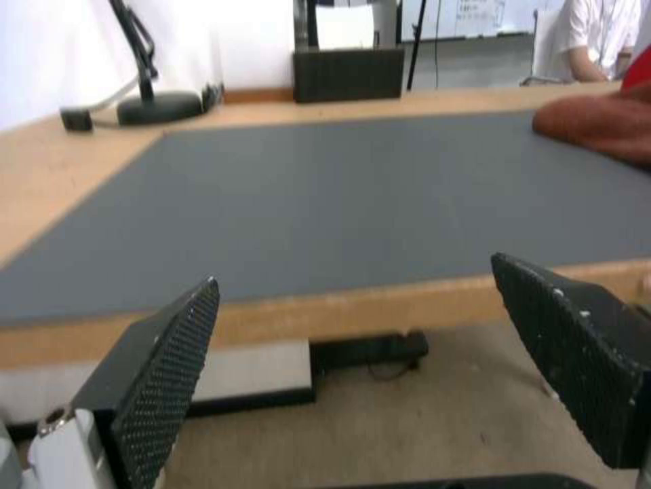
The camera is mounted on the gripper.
- How far does pixel column 362, row 361 lie from the point of view of this shot in cm?
- about 122 centimeters
- Which is the closer of the two, pixel column 226, row 340 or pixel column 466, row 196?
- pixel column 226, row 340
- Which is further into the scene, pixel column 364, row 362 or pixel column 410, row 285?
- pixel column 364, row 362
- How far does pixel column 292, row 278 lie from the point of view of this shot in cm?
- about 22 centimeters
- Give me the direct distance from pixel column 292, row 278 to pixel column 79, row 328. In cm, please.
- about 13 centimeters
- I'd like the distance from the camera to pixel column 79, row 328. In cm, please.
- about 20 centimeters
